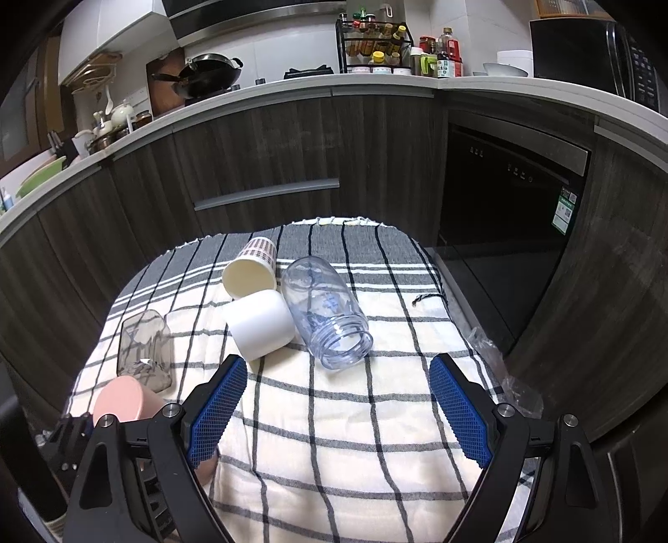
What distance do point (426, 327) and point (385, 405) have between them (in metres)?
0.112

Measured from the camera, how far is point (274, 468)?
7.06 inches

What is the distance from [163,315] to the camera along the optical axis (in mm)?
340

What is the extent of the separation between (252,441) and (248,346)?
9.4cm

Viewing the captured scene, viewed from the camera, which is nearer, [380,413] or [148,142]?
[380,413]

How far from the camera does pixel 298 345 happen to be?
0.943 feet

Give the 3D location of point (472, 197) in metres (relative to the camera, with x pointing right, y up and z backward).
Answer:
(0.425, 0.285, -0.698)

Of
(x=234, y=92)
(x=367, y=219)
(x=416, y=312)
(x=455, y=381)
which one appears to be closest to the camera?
(x=455, y=381)

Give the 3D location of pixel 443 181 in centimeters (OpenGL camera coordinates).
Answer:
(40.9, 41.0, -87.8)

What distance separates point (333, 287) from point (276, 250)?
18.7cm

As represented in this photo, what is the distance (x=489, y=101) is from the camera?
0.459 metres

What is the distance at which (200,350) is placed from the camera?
0.946 feet

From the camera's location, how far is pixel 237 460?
0.183m

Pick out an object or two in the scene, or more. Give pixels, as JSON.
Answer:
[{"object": "cup", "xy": [121, 401]}]

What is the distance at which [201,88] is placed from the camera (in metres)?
0.744

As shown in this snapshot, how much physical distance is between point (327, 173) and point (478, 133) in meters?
0.541

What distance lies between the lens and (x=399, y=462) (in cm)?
17.9
